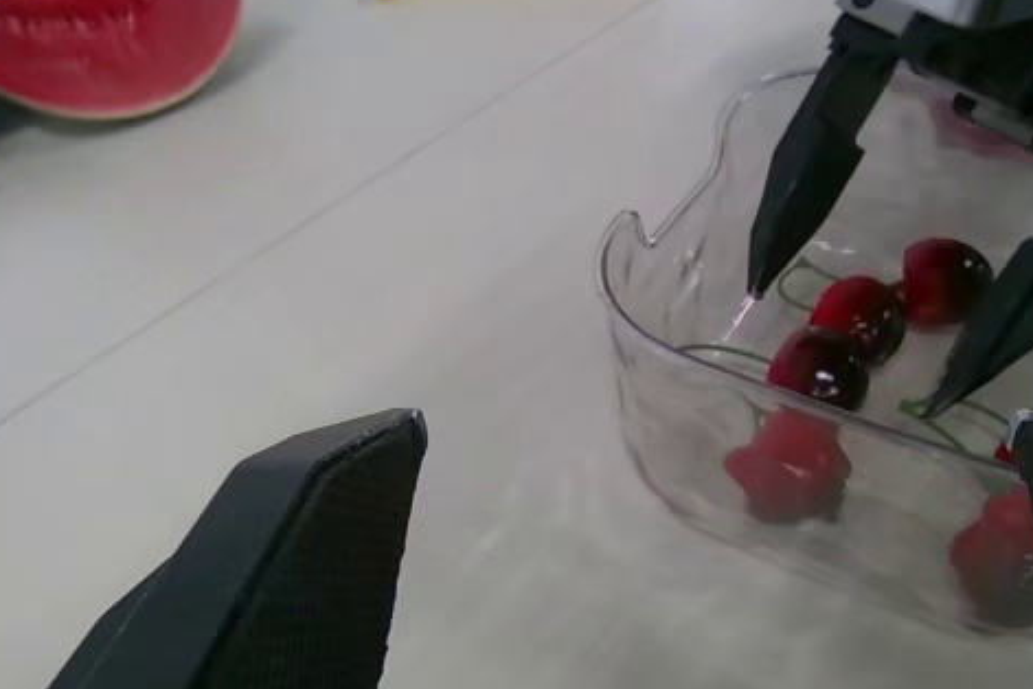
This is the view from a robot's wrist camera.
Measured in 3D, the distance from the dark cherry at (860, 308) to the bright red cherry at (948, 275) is 3.4cm.
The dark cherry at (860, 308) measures 2.9cm across.
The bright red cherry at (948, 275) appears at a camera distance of 27.9cm.
